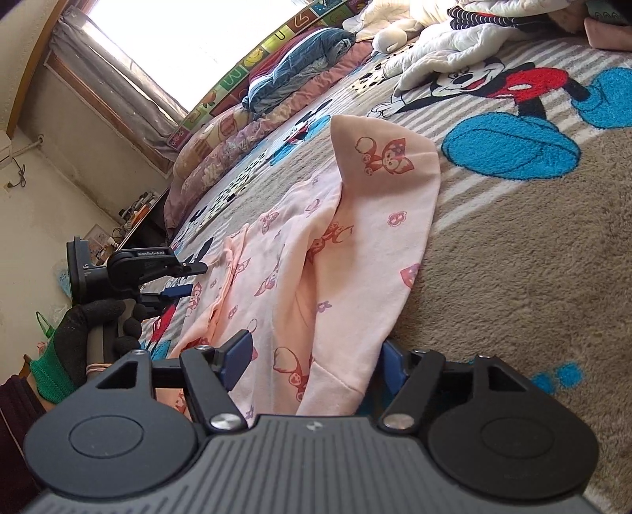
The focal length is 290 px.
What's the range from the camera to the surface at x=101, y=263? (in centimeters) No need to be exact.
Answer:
I'd estimate 171 cm.
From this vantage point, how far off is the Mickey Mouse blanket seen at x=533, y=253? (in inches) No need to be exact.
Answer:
4 in.
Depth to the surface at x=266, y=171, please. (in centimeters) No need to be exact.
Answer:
The depth is 65 cm.
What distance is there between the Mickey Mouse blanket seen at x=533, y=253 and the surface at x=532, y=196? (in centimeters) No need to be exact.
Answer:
About 4 cm.
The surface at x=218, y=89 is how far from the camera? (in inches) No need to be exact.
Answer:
That's 56 in.
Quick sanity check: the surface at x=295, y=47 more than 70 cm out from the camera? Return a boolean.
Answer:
true
